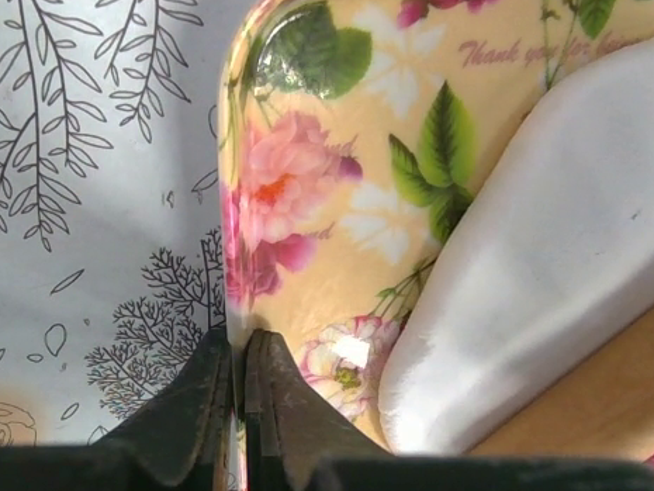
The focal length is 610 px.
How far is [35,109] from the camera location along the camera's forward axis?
104mm

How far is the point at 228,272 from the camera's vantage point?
5.12 inches

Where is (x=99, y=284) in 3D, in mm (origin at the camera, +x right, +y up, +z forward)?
(-50, -9, 126)

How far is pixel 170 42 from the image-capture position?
109 millimetres

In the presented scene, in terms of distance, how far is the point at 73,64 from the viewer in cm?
10.4

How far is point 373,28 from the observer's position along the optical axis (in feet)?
0.400

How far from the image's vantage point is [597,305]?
0.177 m

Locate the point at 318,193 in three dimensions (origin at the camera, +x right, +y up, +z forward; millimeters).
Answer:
(-2, 11, 135)

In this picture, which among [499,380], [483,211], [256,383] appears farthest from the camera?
[499,380]

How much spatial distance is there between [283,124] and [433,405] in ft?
0.317

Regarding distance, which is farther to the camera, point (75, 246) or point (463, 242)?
point (463, 242)

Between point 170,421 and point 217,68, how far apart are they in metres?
0.067

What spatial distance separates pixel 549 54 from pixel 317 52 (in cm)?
5.7

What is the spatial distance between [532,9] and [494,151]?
3.2 centimetres

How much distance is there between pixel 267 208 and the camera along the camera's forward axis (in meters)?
0.131

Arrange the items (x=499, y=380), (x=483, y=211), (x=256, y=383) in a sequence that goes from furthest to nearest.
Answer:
1. (x=499, y=380)
2. (x=483, y=211)
3. (x=256, y=383)

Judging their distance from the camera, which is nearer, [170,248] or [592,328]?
[170,248]

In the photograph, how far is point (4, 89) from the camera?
10.0 centimetres

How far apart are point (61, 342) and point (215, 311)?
0.036m

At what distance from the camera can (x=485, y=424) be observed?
18.5 cm

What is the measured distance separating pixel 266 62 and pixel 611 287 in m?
0.117

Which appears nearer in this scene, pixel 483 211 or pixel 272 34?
pixel 272 34

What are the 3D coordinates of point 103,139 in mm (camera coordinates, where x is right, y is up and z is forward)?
(-43, 20, 112)
